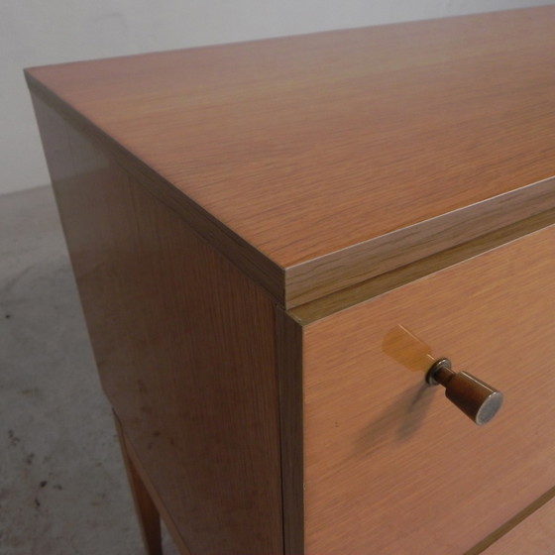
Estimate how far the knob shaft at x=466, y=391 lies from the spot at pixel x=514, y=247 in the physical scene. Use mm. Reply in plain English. Best guess: 59 mm.
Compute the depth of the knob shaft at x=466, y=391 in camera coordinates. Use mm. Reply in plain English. Looks like 317 mm.
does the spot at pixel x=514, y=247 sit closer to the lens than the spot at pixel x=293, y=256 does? nope
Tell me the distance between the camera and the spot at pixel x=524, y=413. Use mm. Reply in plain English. Its depth is about 416 mm.
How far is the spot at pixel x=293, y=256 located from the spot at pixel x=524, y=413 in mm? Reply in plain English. I'd say 183 mm.
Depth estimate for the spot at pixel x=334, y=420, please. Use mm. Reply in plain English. Somewhere near 316 mm.
